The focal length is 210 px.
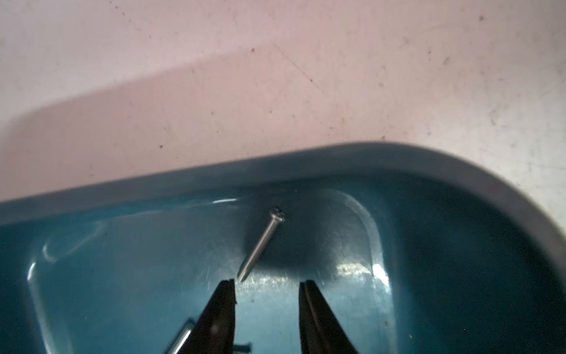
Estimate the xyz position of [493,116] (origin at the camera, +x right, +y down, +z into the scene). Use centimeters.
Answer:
(10.2, -2.7, 10.6)

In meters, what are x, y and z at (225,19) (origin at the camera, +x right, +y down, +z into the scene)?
(-0.030, -0.077, 0.105)

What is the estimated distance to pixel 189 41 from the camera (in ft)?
0.351

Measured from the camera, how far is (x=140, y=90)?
0.110m

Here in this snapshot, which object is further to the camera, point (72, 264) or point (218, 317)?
point (72, 264)

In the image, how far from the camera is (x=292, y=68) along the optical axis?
4.20 inches

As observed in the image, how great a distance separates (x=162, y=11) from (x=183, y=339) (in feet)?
0.578

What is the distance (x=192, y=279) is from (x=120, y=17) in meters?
0.142

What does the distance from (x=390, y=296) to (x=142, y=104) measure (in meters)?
0.168

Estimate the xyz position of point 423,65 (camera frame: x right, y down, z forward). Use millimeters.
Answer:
(69, -51, 105)

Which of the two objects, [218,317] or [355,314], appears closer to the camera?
[218,317]

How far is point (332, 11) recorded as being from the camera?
104 millimetres

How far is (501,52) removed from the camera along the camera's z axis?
0.103m

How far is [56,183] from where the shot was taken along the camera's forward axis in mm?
118

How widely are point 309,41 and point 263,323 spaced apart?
14.7 centimetres

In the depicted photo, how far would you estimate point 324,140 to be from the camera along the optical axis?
0.361ft

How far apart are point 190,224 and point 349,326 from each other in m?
0.104

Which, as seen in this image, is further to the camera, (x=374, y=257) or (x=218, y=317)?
(x=374, y=257)

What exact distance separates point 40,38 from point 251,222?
156mm

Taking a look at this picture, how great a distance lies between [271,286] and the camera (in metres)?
0.118

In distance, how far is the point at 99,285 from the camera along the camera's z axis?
0.399 feet
